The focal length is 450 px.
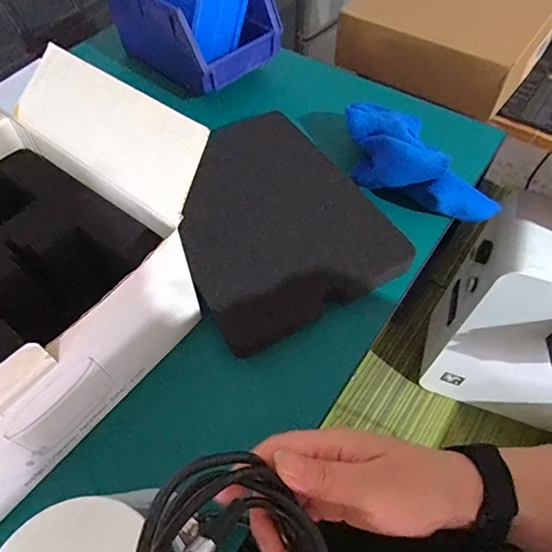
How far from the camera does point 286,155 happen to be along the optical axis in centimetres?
49.8

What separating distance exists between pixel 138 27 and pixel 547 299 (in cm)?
74.0

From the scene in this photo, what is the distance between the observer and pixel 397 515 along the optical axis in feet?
0.821

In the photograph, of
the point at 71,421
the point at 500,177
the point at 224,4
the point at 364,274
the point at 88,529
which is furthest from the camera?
the point at 500,177

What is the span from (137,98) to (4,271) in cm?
16.2

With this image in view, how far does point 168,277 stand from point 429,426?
95.9 centimetres

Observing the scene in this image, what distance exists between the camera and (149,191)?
0.327 metres

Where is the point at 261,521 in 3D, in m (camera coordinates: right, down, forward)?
(-0.009, 0.140, 0.256)

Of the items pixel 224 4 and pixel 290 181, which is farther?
pixel 224 4

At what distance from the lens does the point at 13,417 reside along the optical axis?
10.62 inches

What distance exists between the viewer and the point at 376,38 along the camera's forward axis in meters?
0.641

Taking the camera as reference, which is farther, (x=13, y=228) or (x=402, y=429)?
(x=402, y=429)

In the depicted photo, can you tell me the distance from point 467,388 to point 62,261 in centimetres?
97.9

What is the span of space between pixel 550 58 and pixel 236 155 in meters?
0.541

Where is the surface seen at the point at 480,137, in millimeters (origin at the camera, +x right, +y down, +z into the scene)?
(269, -183, 594)

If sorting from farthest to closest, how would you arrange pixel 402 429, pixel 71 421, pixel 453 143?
pixel 402 429, pixel 453 143, pixel 71 421

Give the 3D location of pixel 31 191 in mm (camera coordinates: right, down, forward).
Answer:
(-204, -70, 376)

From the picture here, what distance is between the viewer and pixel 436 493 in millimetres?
258

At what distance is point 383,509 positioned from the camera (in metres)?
0.250

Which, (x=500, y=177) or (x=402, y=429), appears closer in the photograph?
(x=402, y=429)

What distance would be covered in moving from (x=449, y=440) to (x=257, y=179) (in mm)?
902

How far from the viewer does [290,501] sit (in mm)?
247

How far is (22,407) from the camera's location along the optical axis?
0.269 metres
